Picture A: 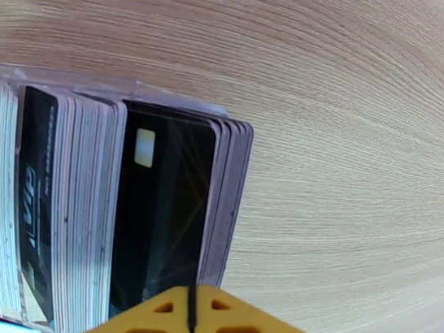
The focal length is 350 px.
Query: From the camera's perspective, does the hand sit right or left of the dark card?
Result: right
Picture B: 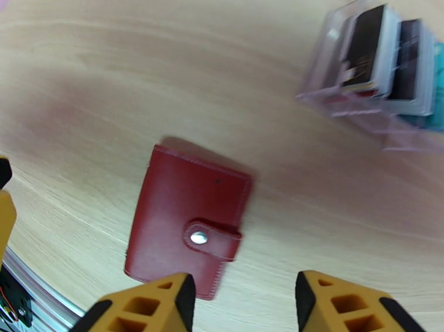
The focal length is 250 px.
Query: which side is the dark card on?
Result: right
